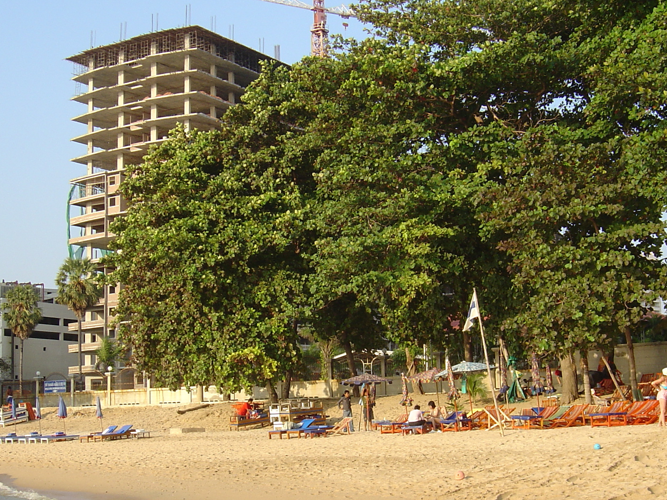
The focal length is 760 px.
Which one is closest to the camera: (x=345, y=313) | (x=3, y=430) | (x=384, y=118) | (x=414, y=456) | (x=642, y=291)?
(x=414, y=456)

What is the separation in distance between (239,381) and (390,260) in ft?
24.9

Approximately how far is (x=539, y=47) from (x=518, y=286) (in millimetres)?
8000

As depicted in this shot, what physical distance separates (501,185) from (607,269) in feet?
15.3

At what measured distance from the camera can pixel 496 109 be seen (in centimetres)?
2753

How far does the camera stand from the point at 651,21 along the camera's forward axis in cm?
2257

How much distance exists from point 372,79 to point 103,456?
15.2 meters

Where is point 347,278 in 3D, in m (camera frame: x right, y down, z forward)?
(0.50, 1.00, 26.70)

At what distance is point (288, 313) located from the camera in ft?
92.5

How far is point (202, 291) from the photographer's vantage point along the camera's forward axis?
28642 mm

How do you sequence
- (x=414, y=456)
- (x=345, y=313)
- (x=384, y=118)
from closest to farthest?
(x=414, y=456)
(x=384, y=118)
(x=345, y=313)

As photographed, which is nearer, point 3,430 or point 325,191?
point 325,191

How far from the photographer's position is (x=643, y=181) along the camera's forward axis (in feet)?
69.4

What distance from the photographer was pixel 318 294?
1119 inches

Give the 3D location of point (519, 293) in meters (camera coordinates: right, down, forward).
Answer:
(6.23, 1.46, 25.50)

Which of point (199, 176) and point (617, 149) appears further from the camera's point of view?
point (199, 176)

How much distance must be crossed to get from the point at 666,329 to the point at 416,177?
16.2m

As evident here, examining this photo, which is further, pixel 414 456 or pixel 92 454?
pixel 92 454

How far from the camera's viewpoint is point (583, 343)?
879 inches

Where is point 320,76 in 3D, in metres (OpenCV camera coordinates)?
(-0.48, -6.35, 28.69)

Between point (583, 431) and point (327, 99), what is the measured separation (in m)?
16.0

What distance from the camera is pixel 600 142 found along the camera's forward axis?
24.2 meters

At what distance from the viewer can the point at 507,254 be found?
86.9 ft
